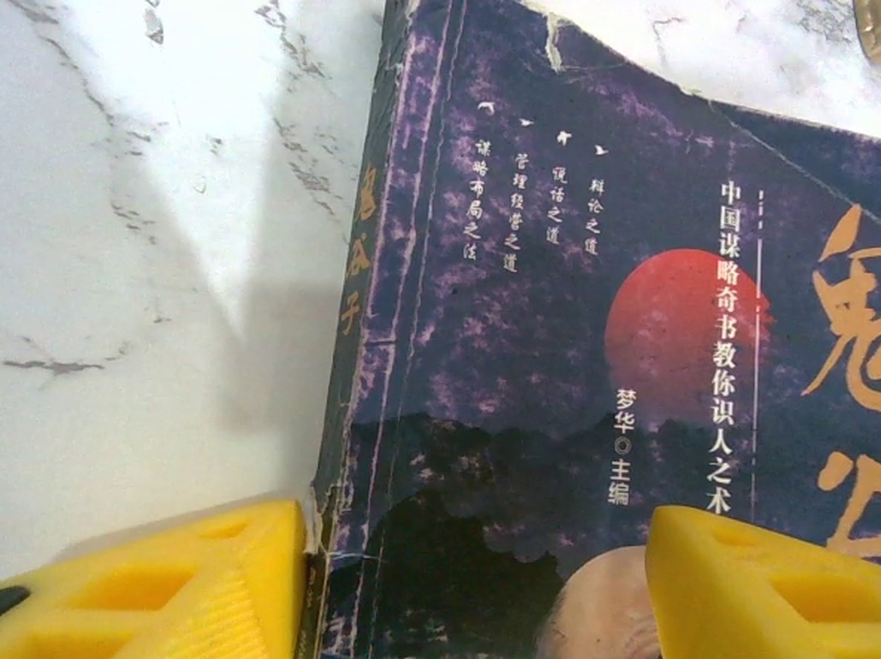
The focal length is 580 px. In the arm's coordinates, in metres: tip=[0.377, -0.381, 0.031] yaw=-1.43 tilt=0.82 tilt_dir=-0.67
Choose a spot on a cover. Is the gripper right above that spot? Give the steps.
Cover: at (595, 296)
Where the gripper would land: (479, 534)
Gap right in the picture ~ 0.022 m
Gap up in the picture ~ 0.040 m
Picture right, in the arm's axes = (cos(yaw), sin(yaw)) = (cos(-1.43), sin(-1.43)) = (0.140, -0.990)
Picture up, in the arm's axes = (-sin(yaw), cos(yaw)) = (0.990, 0.140)
Move = gap right * picture right + gap up * picture up = 0.022 * (0.140, -0.990) + 0.040 * (0.990, 0.140) = (0.043, -0.016) m
Target = tip + move = (0.377, -0.381) + (0.043, -0.016) = (0.420, -0.397) m
Length of the move = sqrt(0.043**2 + (-0.016)**2) = 0.046 m
Lined up (within 0.02 m)? 0.046 >= 0.02, so no
